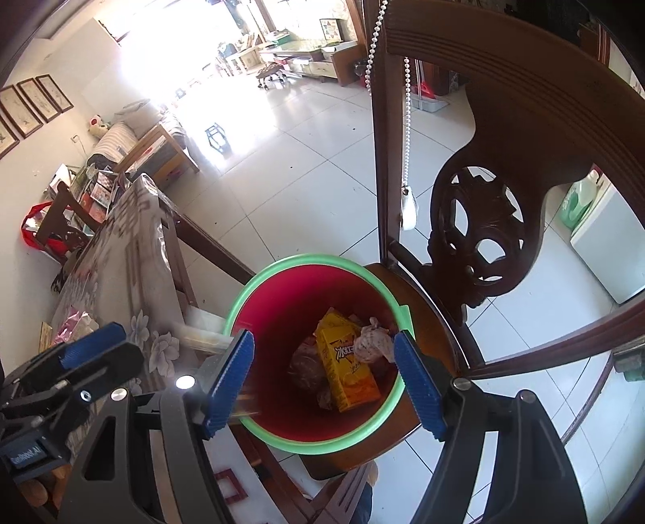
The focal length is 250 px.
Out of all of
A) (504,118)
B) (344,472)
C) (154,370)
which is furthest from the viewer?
(344,472)

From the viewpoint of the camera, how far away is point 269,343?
385 mm

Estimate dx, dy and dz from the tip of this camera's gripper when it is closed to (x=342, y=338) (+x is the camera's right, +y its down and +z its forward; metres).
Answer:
(0.030, 0.067, 0.244)

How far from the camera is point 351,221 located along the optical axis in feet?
3.80

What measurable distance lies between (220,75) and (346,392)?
5.58 m

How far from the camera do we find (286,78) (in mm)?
2384

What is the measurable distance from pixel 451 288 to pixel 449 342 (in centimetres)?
17.5

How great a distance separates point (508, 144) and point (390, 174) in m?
0.22

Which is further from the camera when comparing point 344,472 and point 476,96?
point 344,472

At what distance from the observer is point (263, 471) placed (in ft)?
0.81

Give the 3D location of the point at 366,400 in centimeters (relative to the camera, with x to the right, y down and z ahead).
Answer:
(6.2, 18.1, 31.2)

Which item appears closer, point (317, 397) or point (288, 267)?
point (288, 267)

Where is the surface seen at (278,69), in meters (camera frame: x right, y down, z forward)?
(-0.549, -2.520, 2.295)

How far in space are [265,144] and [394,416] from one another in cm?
190.4

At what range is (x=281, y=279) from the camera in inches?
13.39

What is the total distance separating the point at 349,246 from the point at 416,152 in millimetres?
722

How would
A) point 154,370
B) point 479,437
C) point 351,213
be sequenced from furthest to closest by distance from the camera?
point 351,213
point 154,370
point 479,437

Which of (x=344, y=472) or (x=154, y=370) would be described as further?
(x=344, y=472)

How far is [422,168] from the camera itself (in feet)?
3.88

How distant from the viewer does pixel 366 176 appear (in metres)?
1.26

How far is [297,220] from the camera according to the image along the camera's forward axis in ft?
4.12

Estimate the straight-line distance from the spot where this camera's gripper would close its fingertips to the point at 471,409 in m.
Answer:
0.08

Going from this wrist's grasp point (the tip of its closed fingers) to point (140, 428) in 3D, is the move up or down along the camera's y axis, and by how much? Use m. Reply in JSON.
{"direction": "down", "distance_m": 0.020}

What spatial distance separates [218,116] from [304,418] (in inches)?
124.68

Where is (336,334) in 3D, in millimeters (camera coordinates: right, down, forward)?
(21, 98, 376)

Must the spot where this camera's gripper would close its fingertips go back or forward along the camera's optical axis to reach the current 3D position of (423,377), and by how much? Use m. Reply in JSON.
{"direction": "back", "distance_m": 0.047}

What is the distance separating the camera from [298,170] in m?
1.44
